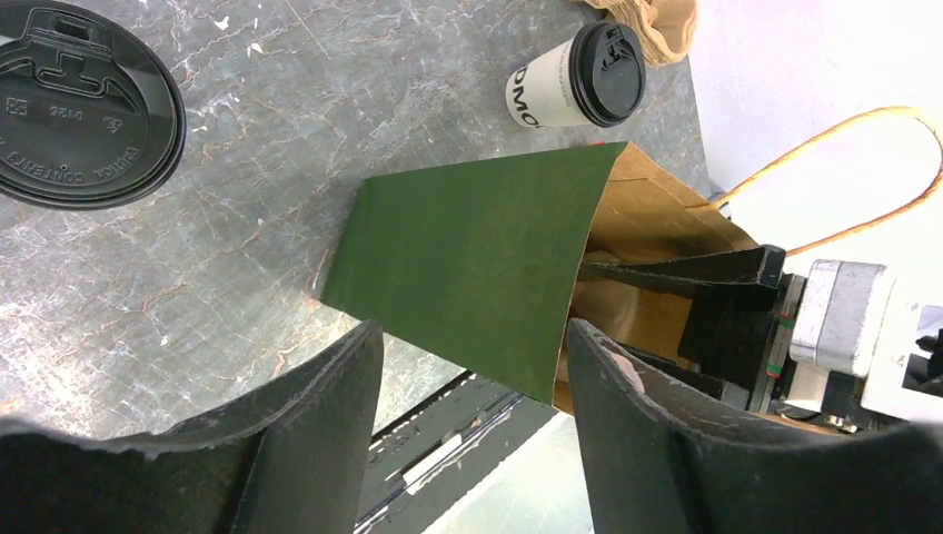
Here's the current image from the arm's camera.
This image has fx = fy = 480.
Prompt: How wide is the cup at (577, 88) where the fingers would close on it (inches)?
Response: Approximately 3.0 inches.

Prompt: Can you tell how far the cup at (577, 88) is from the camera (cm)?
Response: I'd estimate 40.7 centimeters.

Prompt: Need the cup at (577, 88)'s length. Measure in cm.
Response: Roughly 12.6 centimeters.

